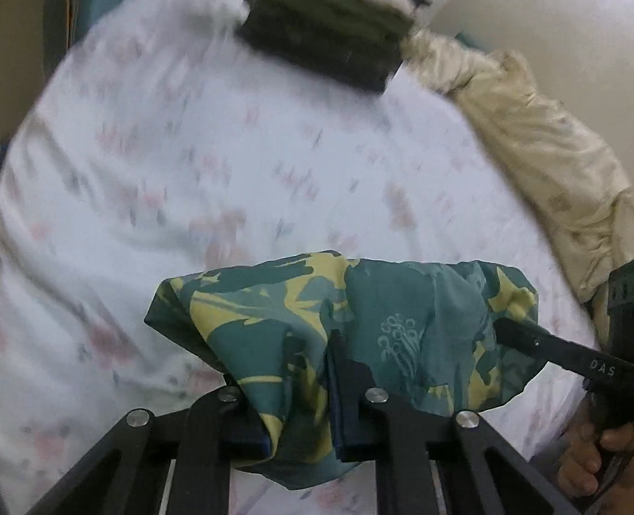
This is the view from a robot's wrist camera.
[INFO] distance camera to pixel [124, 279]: 18.7 cm
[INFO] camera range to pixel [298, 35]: 38.6 cm
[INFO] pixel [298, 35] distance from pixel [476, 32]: 137.7 cm
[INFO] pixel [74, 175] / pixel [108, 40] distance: 25.2 cm
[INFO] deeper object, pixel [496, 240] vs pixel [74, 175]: pixel [496, 240]
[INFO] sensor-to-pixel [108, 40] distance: 25.7 cm
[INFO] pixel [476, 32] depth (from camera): 107.0 cm
